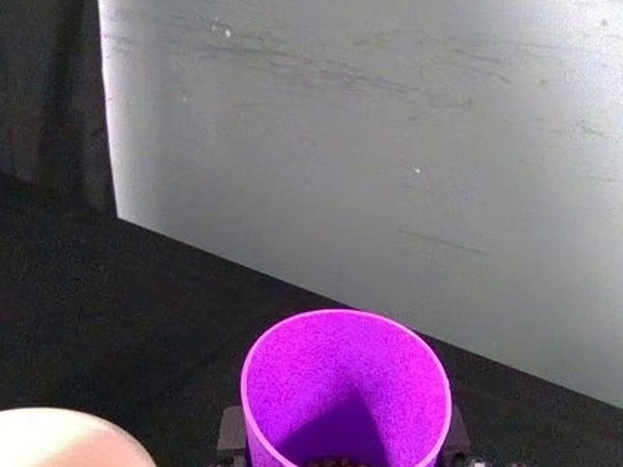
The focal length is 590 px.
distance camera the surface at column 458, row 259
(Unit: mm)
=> 783 millimeters
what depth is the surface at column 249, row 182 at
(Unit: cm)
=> 91.9 centimeters
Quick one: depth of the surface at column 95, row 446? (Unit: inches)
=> 10.8 inches
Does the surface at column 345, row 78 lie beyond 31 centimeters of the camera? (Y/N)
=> Y
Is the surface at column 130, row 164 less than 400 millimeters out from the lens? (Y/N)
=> N
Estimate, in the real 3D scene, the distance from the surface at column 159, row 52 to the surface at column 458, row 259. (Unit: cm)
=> 56.6 centimeters
